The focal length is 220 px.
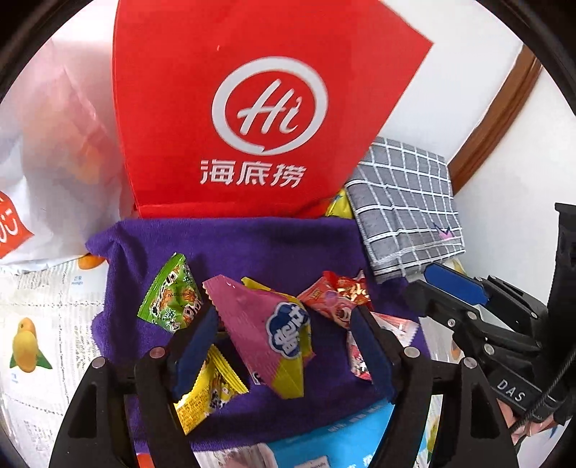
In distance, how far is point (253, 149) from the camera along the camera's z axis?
164 millimetres

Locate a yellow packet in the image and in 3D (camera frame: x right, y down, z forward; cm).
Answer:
(208, 388), at (-5.2, 9.6, 12.5)

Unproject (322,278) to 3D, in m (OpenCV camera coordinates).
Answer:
(0.042, 0.032, 0.242)

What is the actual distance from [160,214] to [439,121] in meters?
0.531

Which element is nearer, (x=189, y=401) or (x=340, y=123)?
(x=189, y=401)

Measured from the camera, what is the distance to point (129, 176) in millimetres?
146

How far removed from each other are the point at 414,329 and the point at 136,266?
0.262 metres

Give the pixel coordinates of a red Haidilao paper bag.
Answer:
(251, 107)

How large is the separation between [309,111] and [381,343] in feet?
0.515

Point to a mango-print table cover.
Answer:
[36,324]

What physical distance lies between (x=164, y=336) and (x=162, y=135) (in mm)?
169

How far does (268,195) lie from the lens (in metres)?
0.217

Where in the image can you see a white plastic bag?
(54,162)

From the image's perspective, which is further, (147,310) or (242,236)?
(242,236)

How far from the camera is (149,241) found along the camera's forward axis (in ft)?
0.634

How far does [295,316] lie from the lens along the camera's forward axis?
0.125 meters

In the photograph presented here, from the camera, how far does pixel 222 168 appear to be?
17.3 cm

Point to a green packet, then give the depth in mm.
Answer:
[169,295], 154 mm

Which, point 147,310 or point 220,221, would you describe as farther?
point 220,221

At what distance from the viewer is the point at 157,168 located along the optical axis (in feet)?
0.496

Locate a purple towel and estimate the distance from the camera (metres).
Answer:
(251, 248), 0.242 metres

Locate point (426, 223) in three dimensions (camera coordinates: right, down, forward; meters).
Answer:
(0.245, -0.046, 0.321)

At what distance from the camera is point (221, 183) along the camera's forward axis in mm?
189
